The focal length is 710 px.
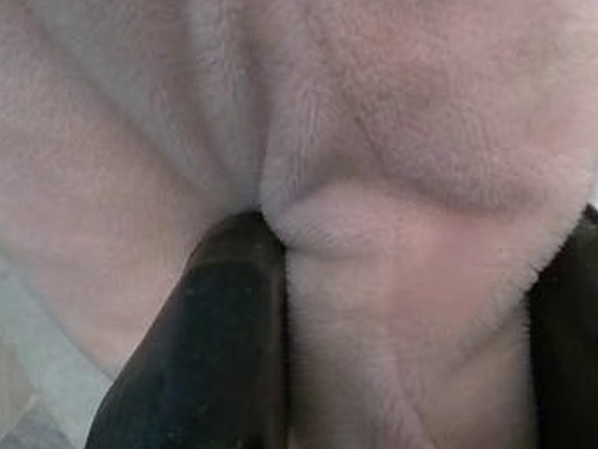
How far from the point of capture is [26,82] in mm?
89

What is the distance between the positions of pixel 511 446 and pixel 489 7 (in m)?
0.046

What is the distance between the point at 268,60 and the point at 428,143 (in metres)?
0.017

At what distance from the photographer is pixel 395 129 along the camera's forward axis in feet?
0.218

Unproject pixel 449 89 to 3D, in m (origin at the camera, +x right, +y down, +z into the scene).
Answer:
(0.014, -0.012, 0.064)

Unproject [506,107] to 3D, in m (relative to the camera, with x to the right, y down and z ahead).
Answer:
(0.019, -0.011, 0.064)

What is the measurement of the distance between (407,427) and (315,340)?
0.014 metres

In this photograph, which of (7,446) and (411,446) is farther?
(7,446)

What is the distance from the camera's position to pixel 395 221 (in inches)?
2.76

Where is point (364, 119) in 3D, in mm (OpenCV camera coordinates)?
(6, -10, 67)

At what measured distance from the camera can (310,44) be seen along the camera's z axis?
0.064 m

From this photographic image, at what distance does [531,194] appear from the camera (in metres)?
0.067

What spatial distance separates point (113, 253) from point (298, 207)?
0.039 m

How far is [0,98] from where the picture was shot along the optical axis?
0.299 ft

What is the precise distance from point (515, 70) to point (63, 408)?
66.0 centimetres

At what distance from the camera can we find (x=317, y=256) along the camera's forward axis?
0.072m

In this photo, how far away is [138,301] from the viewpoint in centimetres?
10.6

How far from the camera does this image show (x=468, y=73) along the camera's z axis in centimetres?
6.3

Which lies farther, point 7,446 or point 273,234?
point 7,446
